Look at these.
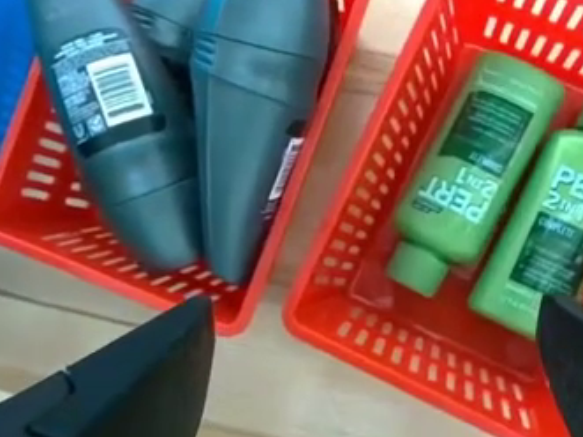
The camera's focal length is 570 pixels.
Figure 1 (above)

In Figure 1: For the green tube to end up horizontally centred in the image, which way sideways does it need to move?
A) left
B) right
A

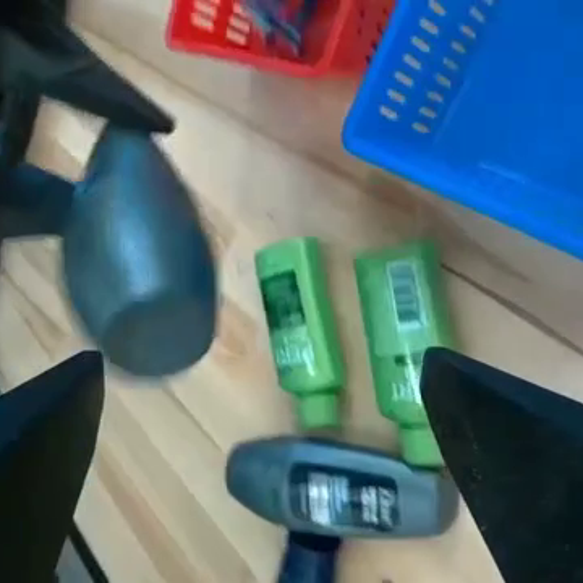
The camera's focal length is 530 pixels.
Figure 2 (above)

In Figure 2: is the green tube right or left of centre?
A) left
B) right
B

